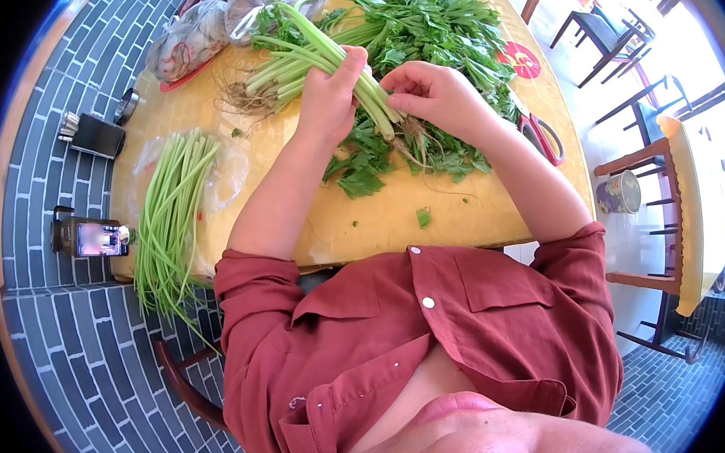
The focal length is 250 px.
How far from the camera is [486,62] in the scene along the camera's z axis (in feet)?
0.973

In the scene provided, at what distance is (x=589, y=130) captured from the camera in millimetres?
873

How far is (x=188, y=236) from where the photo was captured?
0.376 m

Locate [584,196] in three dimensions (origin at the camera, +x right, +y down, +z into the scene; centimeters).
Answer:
(38.7, -5.3, 30.8)

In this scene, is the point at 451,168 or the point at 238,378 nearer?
the point at 238,378

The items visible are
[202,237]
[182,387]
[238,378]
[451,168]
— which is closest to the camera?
[238,378]

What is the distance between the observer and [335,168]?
1.171 ft

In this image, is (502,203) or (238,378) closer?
(238,378)

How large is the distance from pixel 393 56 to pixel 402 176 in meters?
0.174

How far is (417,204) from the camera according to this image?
349mm

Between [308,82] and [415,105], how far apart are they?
117 mm

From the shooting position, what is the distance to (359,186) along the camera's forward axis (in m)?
0.344

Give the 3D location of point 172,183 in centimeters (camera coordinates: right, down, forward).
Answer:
(-35.3, -8.0, 36.5)

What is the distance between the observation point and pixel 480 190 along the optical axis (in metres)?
0.341

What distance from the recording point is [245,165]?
0.376m

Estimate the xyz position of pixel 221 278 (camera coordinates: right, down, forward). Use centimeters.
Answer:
(-17.6, 6.4, 27.3)

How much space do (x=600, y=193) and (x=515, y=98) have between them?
3.641 feet

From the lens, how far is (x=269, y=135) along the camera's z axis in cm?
38.8

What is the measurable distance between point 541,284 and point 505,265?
51 mm

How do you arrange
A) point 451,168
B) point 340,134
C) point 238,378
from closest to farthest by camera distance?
point 238,378
point 340,134
point 451,168

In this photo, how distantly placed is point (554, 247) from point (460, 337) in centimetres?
18.1

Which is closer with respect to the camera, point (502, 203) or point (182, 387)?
point (502, 203)

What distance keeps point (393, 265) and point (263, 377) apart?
0.185 meters
